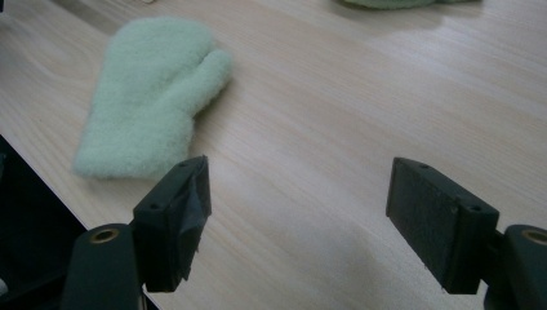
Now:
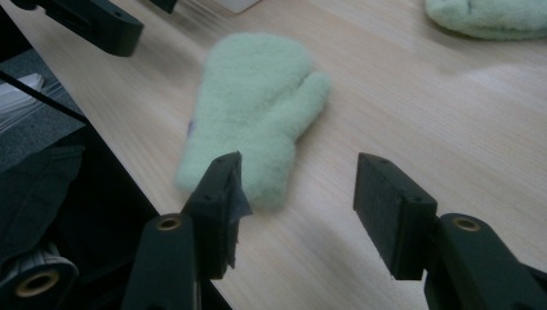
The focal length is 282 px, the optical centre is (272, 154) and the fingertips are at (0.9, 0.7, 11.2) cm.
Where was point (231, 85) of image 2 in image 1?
[130, 69]
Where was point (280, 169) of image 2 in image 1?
[175, 143]
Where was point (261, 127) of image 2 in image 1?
[157, 105]
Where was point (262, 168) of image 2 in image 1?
[156, 143]
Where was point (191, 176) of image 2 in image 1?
[86, 160]
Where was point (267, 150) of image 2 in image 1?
[162, 126]
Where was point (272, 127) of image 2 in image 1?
[168, 103]
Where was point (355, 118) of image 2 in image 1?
[259, 90]
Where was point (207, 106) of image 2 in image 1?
[105, 91]
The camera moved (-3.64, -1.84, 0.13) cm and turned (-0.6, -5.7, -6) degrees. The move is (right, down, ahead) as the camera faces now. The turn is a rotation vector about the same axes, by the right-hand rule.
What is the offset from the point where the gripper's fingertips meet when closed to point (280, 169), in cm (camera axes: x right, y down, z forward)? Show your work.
In image 1: (175, 143)
Lens distortion: small
Without the rotation = (175, 143) rotated by (0.6, 5.7, 6) degrees = (207, 132)
Parallax in x = 207 − 280 = -73 px
Pixels from centre = 207 − 272 = -65 px
Depth = (focal length × move right − pixels from centre × move ahead) / parallax = (282 × (-3.64) − (-65) × 0.13) / (-73) = (-1026.48 − (-8.45)) / (-73) = -1018.03 / (-73) = 13.9 cm
Right of the camera = (x − centre x) × depth / focal length = (280 − 272) × 13.9 / 282 = 0.4 cm
Down from the camera = (y − centre y) × depth / focal length = (169 − 154) × 13.9 / 282 = 0.7 cm
From the fingertips = (right, down, depth) − fingertips = (0.4, 0.7, 13.9) − (0.9, 0.7, 11.2) = (-0.5, 0.0, 2.7) cm
Would the fingertips close on that exact spot? no
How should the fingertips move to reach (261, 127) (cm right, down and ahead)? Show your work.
In image 1: (157, 105)
Lens distortion: small
Without the rotation = (157, 105) rotated by (0.6, 5.7, 6) degrees = (194, 94)
Parallax in x = 194 − 261 = -67 px
Pixels from centre = 194 − 272 = -78 px
Depth = (focal length × move right − pixels from centre × move ahead) / parallax = (282 × (-3.64) − (-78) × 0.13) / (-67) = (-1026.48 − (-10.14)) / (-67) = -1016.34 / (-67) = 15.2 cm
Right of the camera = (x − centre x) × depth / focal length = (261 − 272) × 15.2 / 282 = -0.6 cm
Down from the camera = (y − centre y) × depth / focal length = (127 − 154) × 15.2 / 282 = -1.5 cm
From the fingertips = (right, down, depth) − fingertips = (-0.6, -1.5, 15.2) − (0.9, 0.7, 11.2) = (-1.5, -2.2, 4.0) cm
Would the fingertips close on that exact spot? no
